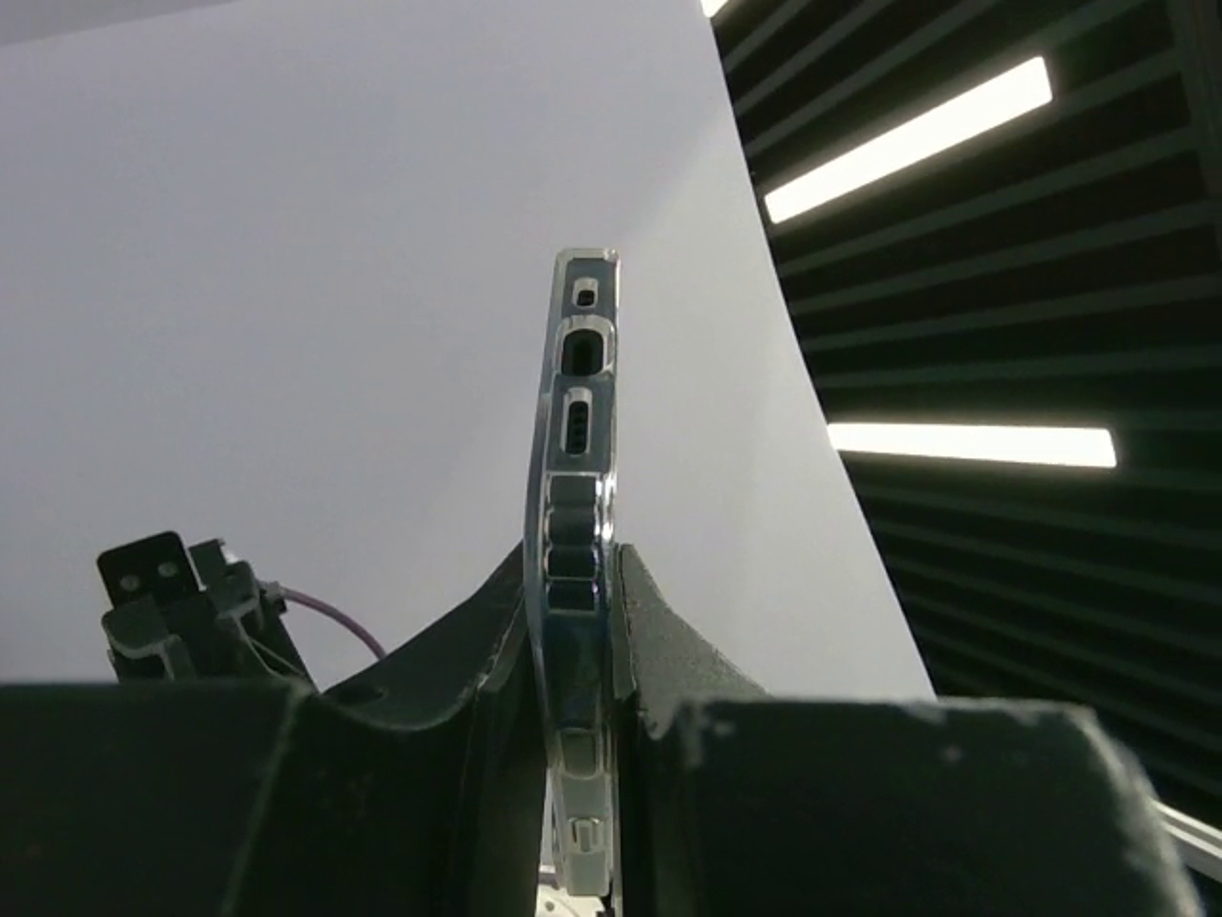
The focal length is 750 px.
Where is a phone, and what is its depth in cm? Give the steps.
Location: (569, 491)
Edges: (525, 571), (613, 572)
Size in pixels = sqrt((613 - 525)**2 + (572 - 571)**2) = 88 px
Physical size ~ 1.2 cm
Distance from the camera = focal length * physical size / size in pixels = 750 * 1.2 / 88 = 10.2 cm
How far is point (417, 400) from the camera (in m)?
0.773
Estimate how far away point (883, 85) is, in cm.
212.3
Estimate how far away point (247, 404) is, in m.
0.715
